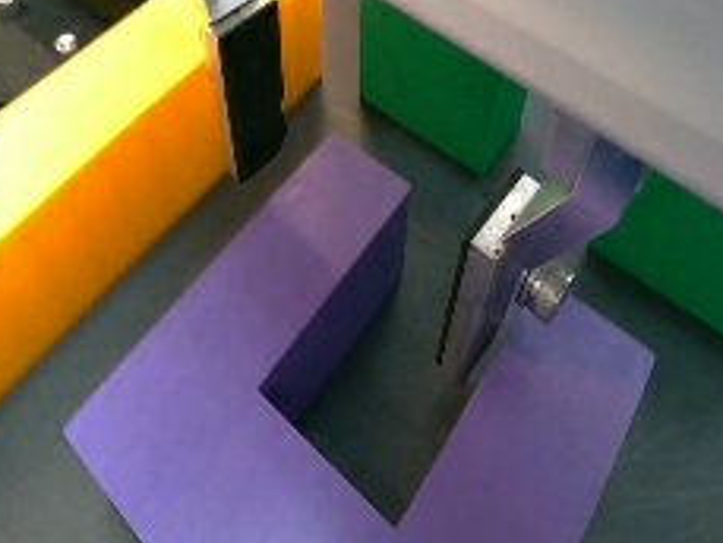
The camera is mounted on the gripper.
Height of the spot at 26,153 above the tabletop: 0.037 m
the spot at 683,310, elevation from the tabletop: 0.000 m
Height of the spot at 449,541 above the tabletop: 0.030 m
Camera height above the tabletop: 0.130 m
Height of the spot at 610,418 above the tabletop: 0.030 m
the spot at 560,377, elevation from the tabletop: 0.030 m
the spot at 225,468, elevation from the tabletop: 0.030 m
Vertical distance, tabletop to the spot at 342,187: 0.030 m
